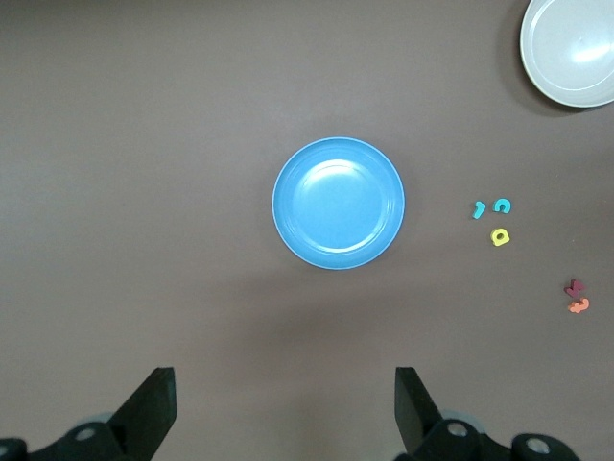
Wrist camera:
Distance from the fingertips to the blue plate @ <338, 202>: 42.5 cm.
